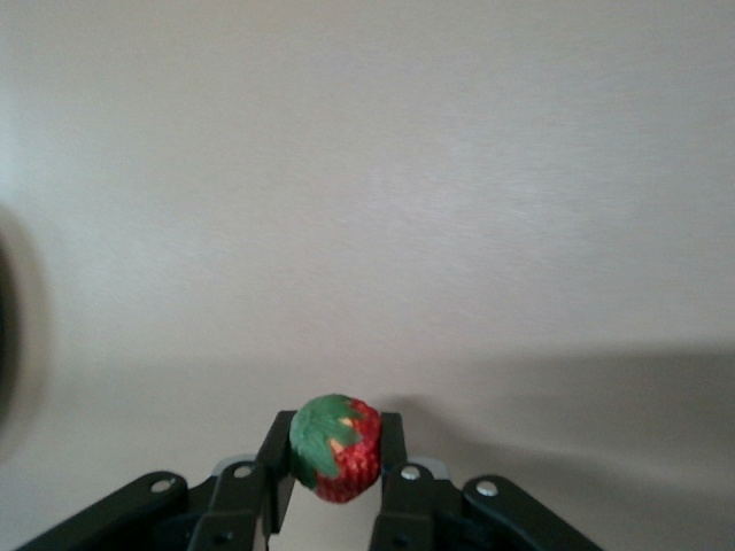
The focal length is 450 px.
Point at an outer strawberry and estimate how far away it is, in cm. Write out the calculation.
Location: (335, 429)
Endpoints: (335, 395), (335, 502)
Apparent size = 502 - 395 = 107 px
Actual size: about 3.1 cm
Distance = focal length * actual size / apparent size = 450 * 3.1 / 107 = 13.0 cm
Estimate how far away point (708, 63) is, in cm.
13.7
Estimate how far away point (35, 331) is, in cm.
28.6
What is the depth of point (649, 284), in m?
0.14
